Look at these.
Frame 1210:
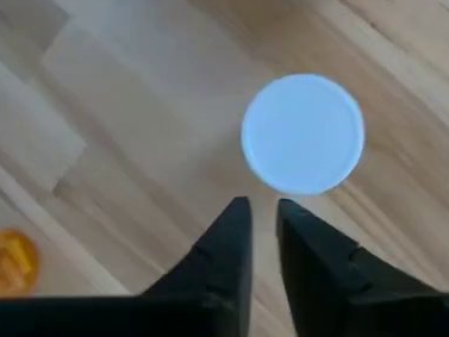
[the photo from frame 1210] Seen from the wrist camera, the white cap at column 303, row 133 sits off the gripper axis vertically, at 2cm up.
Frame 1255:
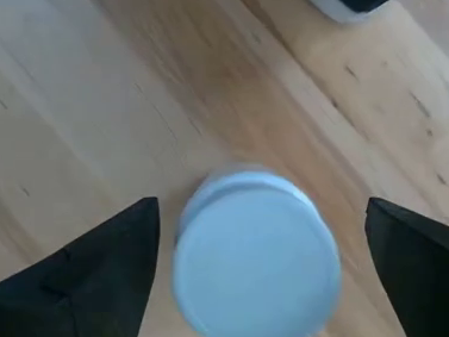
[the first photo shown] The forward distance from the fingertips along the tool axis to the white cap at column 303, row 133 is 1cm.
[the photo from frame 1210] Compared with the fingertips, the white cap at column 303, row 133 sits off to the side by 1cm right.
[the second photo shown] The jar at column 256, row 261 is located 3cm from the end effector's fingertips.
